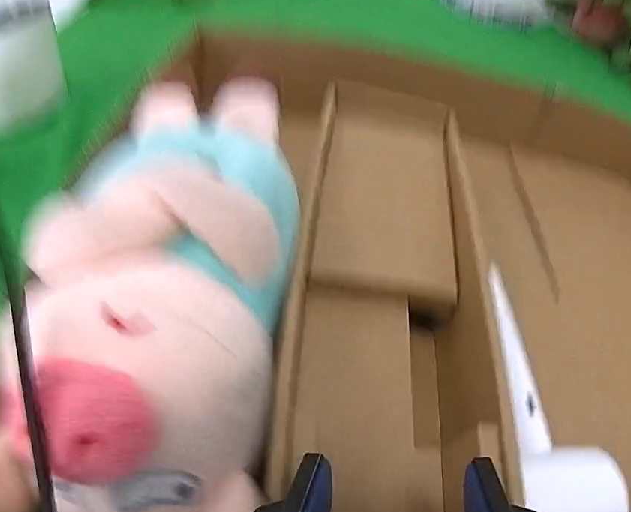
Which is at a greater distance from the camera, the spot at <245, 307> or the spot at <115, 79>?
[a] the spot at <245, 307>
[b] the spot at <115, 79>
b
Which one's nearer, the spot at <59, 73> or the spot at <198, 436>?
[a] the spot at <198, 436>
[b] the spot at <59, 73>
a
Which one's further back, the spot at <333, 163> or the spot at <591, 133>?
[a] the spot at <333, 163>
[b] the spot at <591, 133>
b
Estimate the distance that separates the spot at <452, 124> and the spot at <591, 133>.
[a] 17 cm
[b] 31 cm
a
